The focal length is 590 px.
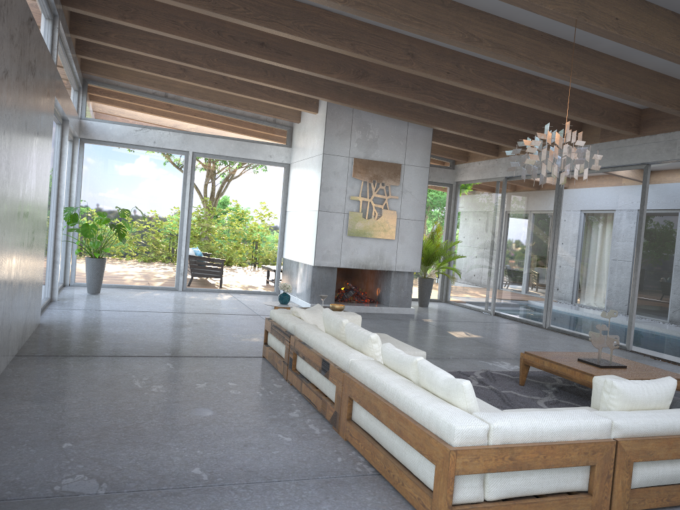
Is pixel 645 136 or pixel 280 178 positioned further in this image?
pixel 280 178

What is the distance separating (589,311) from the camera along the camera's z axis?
9.41 meters

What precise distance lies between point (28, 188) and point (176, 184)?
5826 mm

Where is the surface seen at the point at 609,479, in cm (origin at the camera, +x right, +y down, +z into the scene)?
(138, 115, 302)

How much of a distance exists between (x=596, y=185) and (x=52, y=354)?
26.6 ft

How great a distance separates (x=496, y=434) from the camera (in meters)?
2.80

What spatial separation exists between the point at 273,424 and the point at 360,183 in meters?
6.67

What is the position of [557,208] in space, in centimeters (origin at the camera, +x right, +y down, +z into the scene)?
(379, -81, 1028)

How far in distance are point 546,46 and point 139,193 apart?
765 centimetres

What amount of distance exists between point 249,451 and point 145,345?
309cm

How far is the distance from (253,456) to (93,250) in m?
7.39

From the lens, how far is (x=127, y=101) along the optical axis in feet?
35.6

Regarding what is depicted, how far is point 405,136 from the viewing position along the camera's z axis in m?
10.5

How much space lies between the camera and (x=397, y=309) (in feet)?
34.9

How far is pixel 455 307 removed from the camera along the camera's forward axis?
12.6 metres

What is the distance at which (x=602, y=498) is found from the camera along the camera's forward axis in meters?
3.01

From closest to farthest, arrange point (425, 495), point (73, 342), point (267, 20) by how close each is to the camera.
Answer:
1. point (425, 495)
2. point (73, 342)
3. point (267, 20)

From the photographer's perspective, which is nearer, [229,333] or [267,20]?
[267,20]

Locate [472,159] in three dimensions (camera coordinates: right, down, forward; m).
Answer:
(2.83, -2.05, 12.59)

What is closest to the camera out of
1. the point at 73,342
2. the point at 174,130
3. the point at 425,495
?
the point at 425,495

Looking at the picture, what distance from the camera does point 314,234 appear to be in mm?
10125

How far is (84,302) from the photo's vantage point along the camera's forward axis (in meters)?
8.87

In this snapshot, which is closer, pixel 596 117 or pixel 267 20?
pixel 267 20
